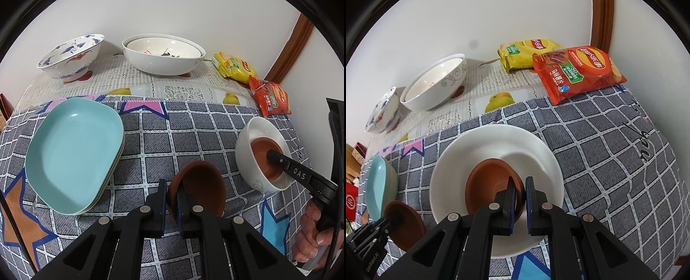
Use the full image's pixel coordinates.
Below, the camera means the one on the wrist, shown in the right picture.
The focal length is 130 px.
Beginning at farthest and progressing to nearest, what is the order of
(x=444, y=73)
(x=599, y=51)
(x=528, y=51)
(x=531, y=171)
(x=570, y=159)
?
(x=444, y=73) > (x=528, y=51) > (x=599, y=51) > (x=570, y=159) > (x=531, y=171)

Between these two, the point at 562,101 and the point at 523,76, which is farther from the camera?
the point at 523,76

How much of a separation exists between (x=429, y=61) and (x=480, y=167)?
40.0 centimetres

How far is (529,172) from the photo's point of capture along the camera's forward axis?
135mm

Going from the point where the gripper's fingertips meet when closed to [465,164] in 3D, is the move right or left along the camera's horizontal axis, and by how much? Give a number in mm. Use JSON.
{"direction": "left", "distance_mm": 62}

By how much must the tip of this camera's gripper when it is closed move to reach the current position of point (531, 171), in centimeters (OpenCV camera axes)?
(0.9, -1.1, 0.3)

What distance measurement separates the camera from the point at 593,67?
0.19m

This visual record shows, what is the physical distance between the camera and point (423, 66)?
273mm

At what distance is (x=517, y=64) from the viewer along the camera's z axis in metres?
0.26

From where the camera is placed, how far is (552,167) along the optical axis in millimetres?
109

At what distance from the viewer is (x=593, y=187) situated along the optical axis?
13.5 cm

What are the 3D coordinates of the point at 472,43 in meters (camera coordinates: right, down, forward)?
(-0.141, -0.302, 0.280)

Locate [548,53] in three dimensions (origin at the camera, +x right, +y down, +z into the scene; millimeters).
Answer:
(51, -170, 193)

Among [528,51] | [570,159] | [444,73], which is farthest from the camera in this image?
[444,73]

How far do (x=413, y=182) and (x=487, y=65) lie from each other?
352mm

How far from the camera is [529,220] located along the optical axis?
7.0 cm

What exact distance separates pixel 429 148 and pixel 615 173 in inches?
11.73

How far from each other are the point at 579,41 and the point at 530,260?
59.3 cm

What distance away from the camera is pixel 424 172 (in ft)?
0.59

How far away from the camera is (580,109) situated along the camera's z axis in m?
0.21

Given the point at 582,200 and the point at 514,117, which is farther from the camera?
the point at 514,117

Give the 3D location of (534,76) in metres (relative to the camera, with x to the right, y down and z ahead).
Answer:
(0.030, -0.155, 0.266)

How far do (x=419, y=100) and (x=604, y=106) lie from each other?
358mm

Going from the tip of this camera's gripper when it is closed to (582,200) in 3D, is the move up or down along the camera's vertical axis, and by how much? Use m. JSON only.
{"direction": "down", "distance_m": 0.025}

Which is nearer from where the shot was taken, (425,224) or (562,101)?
(425,224)

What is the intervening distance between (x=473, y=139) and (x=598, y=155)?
0.16 metres

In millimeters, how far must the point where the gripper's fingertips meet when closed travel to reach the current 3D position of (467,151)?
67
